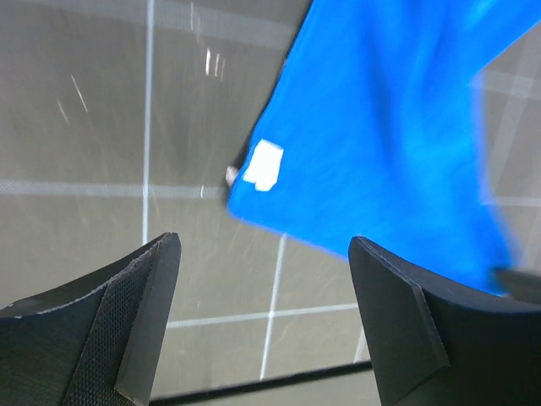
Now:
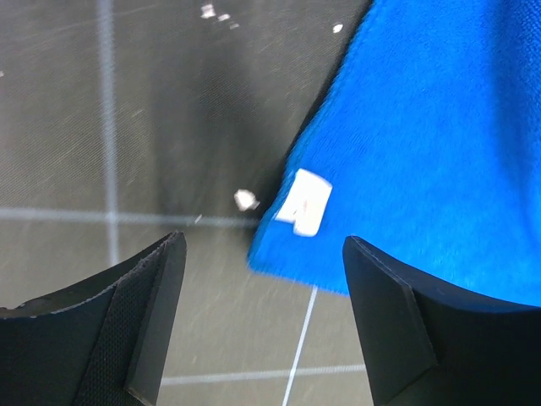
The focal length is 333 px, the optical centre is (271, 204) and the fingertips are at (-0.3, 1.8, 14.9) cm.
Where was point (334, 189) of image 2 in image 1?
[284, 152]
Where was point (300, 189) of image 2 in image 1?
[259, 155]
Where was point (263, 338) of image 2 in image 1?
[248, 283]
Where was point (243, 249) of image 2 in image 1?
[223, 204]
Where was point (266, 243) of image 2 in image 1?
[238, 199]
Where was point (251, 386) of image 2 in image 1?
[241, 327]
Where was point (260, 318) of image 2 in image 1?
[246, 266]
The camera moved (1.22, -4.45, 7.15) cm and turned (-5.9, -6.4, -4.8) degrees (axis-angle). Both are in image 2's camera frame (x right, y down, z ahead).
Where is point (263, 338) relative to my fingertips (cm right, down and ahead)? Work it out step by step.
In image 1: (248, 283)
Lens distortion: small
With the camera's turn undone = (248, 283) rotated by (5.9, 6.4, 4.8) degrees = (280, 247)
Parallax in y = 247 - 338 = -91 px
Pixels from centre = 247 - 204 = 43 px
Depth = (focal length * move down - pixels from centre * move ahead) / parallax = (333 * (-4.45) - 43 * 7.15) / (-91) = (-1481.85 - 307.45) / (-91) = -1789.3 / (-91) = 19.7 cm
Right of the camera = (x - centre x) * depth / focal length = (263 - 271) * 19.7 / 333 = -0.5 cm
Down from the camera = (y - centre y) * depth / focal length = (338 - 204) * 19.7 / 333 = 7.9 cm
From the fingertips = (right, down, depth) - fingertips = (-0.5, 7.9, 19.7) - (-0.3, 1.8, 14.9) = (-0.2, 6.1, 4.8) cm
Would closing now pinch that exact spot? no
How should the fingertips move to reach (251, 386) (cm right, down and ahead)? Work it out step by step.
In image 1: (241, 327)
Lens distortion: small
With the camera's turn undone = (241, 327) rotated by (5.9, 6.4, 4.8) degrees = (270, 288)
Parallax in y = 288 - 386 = -98 px
Pixels from centre = 288 - 204 = 84 px
Depth = (focal length * move down - pixels from centre * move ahead) / parallax = (333 * (-4.45) - 84 * 7.15) / (-98) = (-1481.85 - 600.6) / (-98) = -2082.45 / (-98) = 21.2 cm
Right of the camera = (x - centre x) * depth / focal length = (251 - 271) * 21.2 / 333 = -1.3 cm
Down from the camera = (y - centre y) * depth / focal length = (386 - 204) * 21.2 / 333 = 11.6 cm
From the fingertips = (right, down, depth) - fingertips = (-1.3, 11.6, 21.2) - (-0.3, 1.8, 14.9) = (-1.0, 9.8, 6.3) cm
Would closing now pinch that exact spot? no
